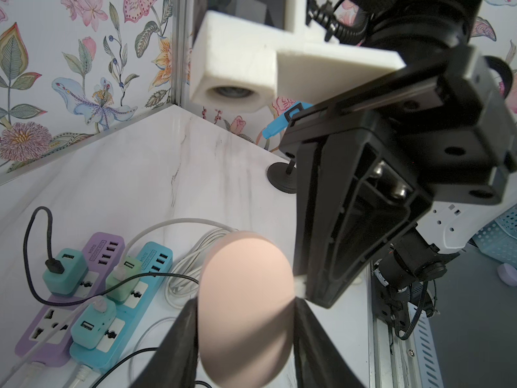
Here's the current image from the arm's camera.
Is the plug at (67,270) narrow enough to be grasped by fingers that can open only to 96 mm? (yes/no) yes
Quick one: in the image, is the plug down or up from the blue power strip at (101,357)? up
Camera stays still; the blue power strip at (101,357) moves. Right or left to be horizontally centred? right
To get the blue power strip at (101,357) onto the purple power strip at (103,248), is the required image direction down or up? up
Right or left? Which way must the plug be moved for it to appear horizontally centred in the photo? right
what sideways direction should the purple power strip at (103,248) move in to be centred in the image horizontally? right
